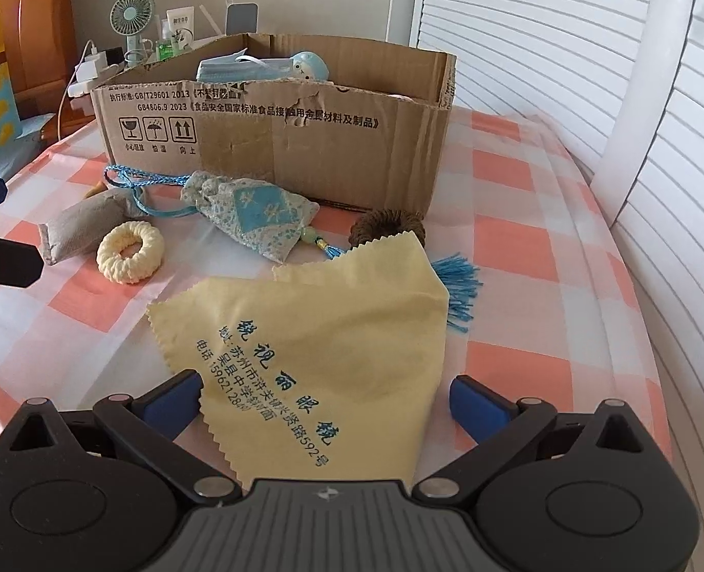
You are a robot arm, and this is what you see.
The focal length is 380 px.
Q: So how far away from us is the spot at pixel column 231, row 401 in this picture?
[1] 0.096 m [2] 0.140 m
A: 2
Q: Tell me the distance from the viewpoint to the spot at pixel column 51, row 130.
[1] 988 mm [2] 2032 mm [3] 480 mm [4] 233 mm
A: 3
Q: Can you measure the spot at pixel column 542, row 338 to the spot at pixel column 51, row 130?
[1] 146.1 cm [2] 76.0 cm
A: 2
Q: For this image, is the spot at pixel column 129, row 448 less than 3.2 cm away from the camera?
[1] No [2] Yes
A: 1
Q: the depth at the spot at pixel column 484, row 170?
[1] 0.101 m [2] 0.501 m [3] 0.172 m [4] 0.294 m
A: 4
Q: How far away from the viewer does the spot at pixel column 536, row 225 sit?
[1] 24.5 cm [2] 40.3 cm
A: 1
